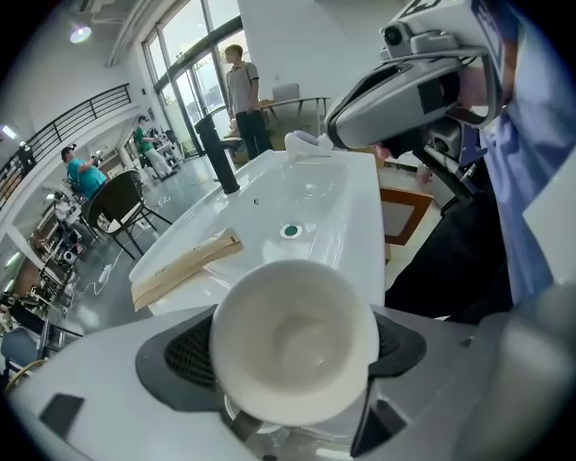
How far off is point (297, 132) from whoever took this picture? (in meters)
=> ~0.397 m
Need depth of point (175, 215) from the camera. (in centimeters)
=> ~141.2 cm
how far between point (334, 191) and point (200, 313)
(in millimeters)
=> ~291 mm
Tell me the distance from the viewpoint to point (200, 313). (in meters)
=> ~0.072 m
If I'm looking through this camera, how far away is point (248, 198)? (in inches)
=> ~12.6 in
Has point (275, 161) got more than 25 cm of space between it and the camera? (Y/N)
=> Y
